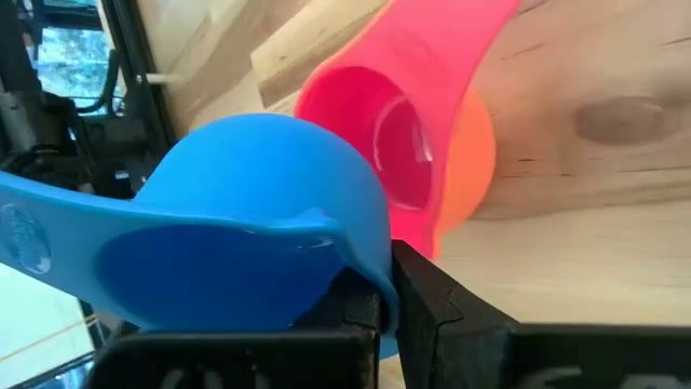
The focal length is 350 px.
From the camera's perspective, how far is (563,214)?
139mm

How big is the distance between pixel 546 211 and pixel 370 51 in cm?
9.5

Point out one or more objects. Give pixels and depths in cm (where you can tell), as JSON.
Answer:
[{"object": "orange cup", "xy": [470, 162]}, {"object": "handle", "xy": [43, 231], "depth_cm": 7.5}, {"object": "red cup", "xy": [394, 152], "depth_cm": 17.0}]

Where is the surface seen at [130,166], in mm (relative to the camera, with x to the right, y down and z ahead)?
(-270, -36, 423)

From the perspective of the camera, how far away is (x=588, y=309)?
0.460 feet

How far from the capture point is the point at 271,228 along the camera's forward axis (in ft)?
0.226

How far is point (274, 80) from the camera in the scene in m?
0.257

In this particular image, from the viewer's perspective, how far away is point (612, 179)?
4.90 inches

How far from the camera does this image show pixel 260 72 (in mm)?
268

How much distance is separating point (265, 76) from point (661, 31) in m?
0.228

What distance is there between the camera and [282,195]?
8.1 centimetres

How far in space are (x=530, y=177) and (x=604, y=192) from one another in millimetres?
26

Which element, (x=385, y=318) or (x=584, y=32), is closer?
(x=385, y=318)

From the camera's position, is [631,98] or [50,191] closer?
[50,191]

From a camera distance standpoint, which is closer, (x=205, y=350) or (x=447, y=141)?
(x=205, y=350)

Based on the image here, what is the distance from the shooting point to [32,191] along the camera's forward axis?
68 millimetres

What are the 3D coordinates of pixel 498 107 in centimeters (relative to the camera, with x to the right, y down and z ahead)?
(6.2, -3.7, 14.8)

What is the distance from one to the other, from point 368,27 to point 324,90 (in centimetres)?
3.5
